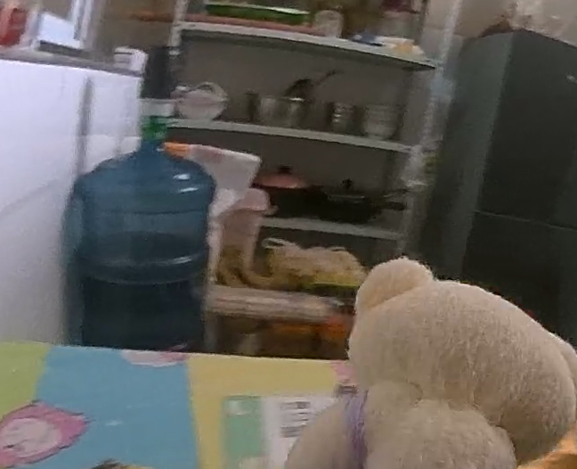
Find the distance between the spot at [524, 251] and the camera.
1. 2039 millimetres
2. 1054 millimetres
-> 1.
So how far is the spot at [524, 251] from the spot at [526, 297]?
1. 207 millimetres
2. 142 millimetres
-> 1.
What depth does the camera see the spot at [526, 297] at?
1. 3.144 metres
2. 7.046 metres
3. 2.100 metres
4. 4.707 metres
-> 3.
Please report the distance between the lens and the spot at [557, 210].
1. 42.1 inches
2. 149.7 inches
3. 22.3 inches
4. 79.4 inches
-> 4.
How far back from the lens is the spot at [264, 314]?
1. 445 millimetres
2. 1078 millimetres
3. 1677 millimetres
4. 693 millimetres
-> 2.
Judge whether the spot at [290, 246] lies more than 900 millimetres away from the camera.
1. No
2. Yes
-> 2.
